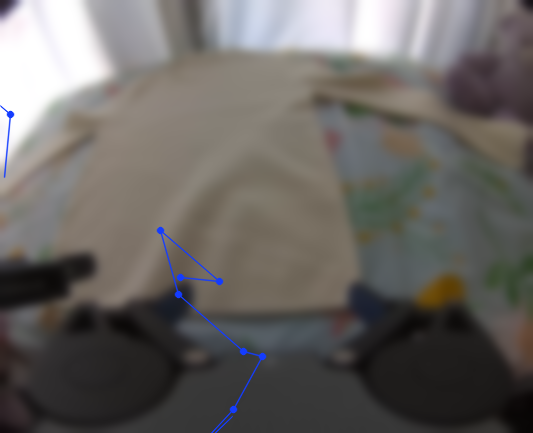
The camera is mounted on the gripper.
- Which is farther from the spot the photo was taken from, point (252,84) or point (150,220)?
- Point (252,84)
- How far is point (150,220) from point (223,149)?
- 127 mm
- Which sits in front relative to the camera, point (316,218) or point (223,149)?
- Point (316,218)
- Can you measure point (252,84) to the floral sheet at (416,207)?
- 328 mm
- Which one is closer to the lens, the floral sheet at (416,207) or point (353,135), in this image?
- The floral sheet at (416,207)
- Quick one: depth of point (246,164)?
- 287 mm
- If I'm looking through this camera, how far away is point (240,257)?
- 234 mm
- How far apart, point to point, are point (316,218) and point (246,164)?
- 106 mm
